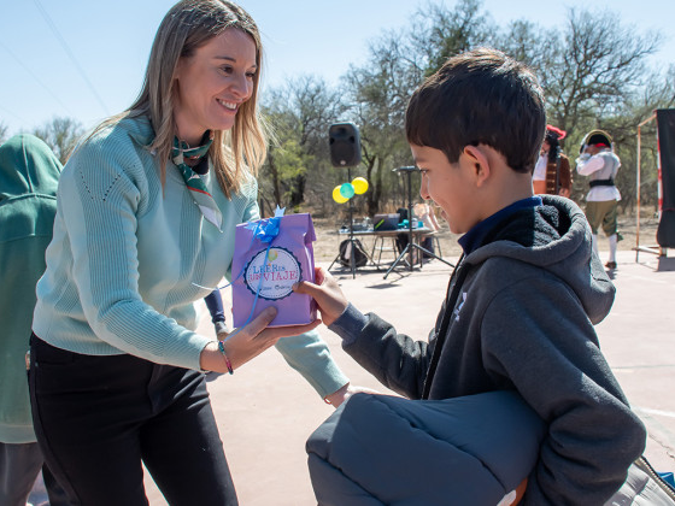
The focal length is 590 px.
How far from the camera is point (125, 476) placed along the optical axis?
158 cm

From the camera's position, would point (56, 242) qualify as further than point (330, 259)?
No

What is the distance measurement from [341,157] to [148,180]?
8605 millimetres

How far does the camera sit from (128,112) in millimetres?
1651

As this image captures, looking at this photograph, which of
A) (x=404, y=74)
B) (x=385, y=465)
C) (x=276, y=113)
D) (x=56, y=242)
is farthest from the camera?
(x=276, y=113)

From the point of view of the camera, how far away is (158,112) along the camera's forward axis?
1632 millimetres

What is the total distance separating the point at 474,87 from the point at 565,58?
984 inches

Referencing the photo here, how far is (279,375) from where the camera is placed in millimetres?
4343

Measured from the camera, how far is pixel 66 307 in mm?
1550

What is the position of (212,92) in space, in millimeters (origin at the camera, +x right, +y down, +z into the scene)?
(-343, -444, 1637)

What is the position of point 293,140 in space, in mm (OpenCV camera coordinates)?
(-2423, -6230, 32719)

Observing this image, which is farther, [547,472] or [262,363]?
[262,363]

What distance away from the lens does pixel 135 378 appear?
1610 mm

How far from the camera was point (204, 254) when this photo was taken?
1681 millimetres

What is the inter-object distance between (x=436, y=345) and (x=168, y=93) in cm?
99

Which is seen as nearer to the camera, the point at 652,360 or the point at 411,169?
the point at 652,360

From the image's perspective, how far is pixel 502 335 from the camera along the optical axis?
1.03m

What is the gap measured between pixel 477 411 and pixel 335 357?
385 cm

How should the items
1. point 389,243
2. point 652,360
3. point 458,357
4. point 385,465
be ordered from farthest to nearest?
point 389,243 > point 652,360 > point 458,357 > point 385,465

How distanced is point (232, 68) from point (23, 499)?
172 cm

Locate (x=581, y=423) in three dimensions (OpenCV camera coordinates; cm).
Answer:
(41, 28, 98)

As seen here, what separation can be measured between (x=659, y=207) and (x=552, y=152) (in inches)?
186

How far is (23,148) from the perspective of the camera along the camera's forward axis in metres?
2.28
